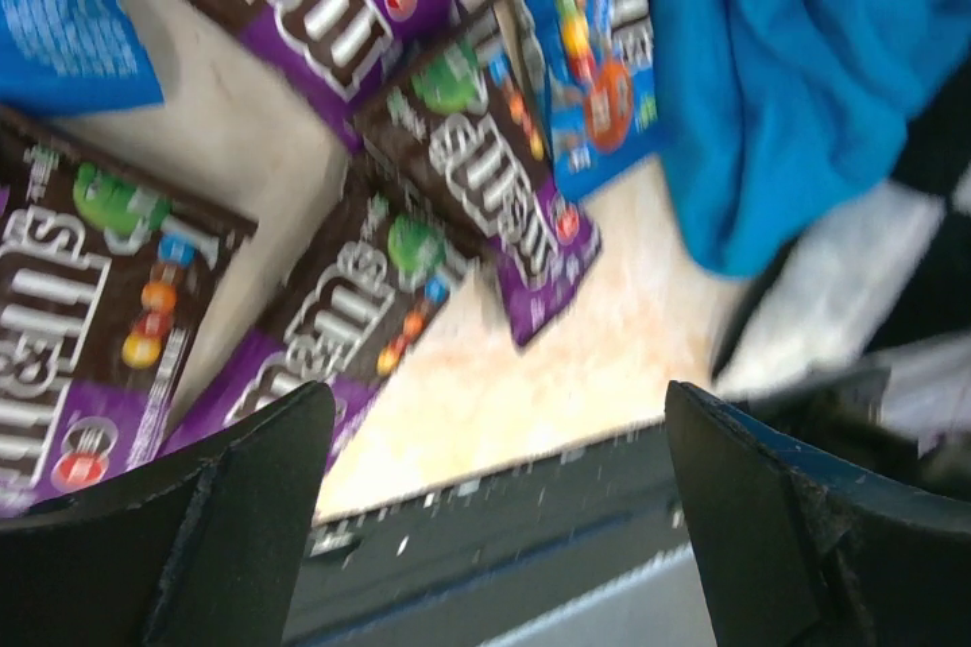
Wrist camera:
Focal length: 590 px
Input: Would taping a card over the left half of the image leave the blue bag seen at (41,54) mostly uncovered?
Output: no
Input: Which side of centre would the blue bag seen at (41,54) appear on in a copy of this photo wrongly mirrored left-to-right once, left or right?
Output: right
Input: To tap the purple packet seen at (104,252) on the edge nearest to the gripper, which edge should the gripper aim for, right or left as seen by the camera?
Output: right
